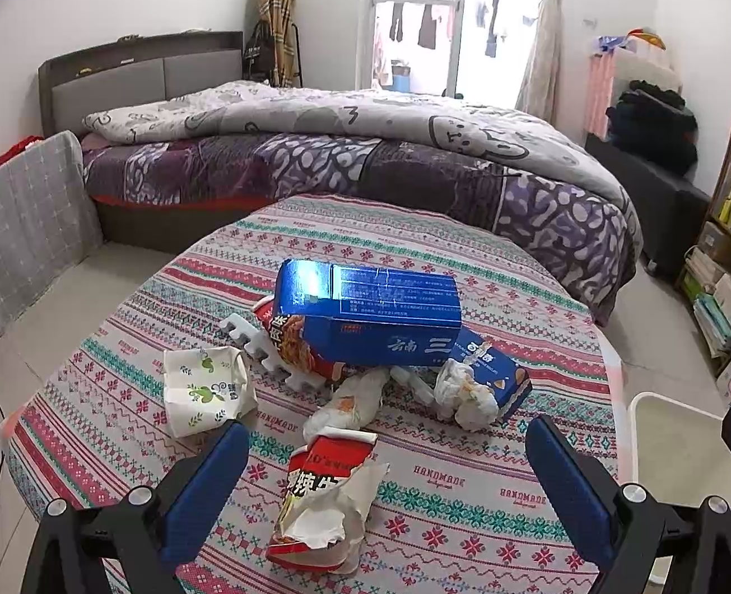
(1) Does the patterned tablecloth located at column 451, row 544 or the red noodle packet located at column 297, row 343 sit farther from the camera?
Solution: red noodle packet
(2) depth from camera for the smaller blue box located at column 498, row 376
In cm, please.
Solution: 29.3
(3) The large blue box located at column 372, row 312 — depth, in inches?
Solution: 10.3
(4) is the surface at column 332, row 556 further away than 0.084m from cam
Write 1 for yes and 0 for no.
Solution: 1
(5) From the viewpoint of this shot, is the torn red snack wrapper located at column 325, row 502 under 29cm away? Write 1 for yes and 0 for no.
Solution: 1
